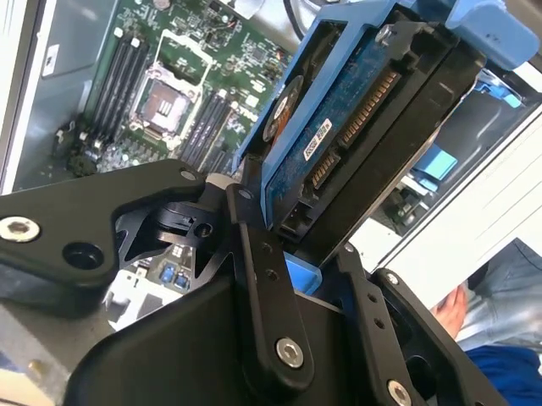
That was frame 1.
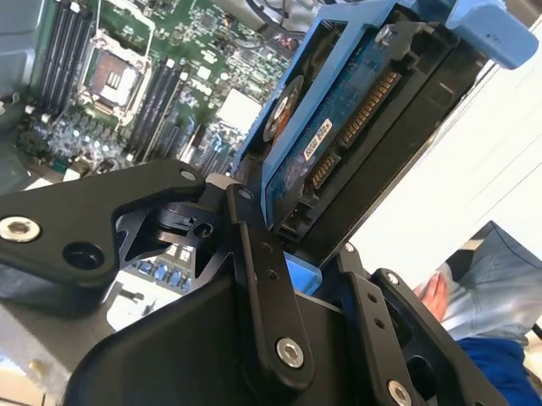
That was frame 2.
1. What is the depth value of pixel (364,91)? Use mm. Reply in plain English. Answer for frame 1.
Pixel (364,91) appears at a camera distance of 101mm.
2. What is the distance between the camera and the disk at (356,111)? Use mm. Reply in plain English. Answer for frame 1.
The camera is separated from the disk at (356,111) by 102mm.
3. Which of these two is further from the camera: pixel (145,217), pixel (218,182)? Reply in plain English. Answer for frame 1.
When pixel (145,217) and pixel (218,182) are compared by camera distance, the farther is pixel (218,182).
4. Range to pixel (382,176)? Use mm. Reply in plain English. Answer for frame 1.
In camera coordinates, pixel (382,176) has a depth of 102mm.
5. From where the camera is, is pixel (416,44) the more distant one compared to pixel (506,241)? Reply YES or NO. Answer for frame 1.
NO
